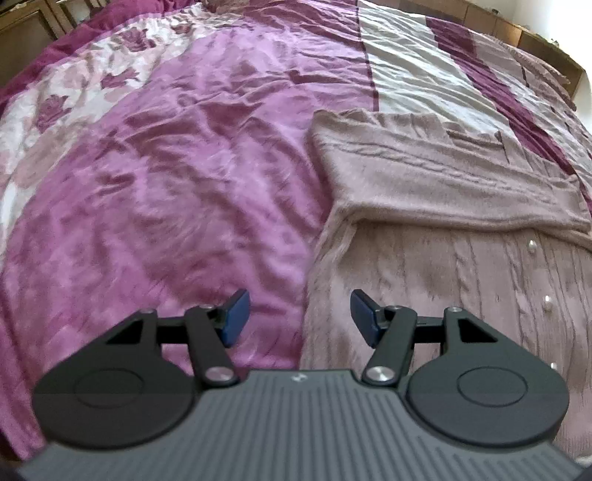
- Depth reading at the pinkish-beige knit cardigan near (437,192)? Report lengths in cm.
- The picture puts the pinkish-beige knit cardigan near (437,192) at a depth of 24.7 centimetres.
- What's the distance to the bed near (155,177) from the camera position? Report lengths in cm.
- The z-distance from the camera to the bed near (155,177) is 25.3 centimetres.
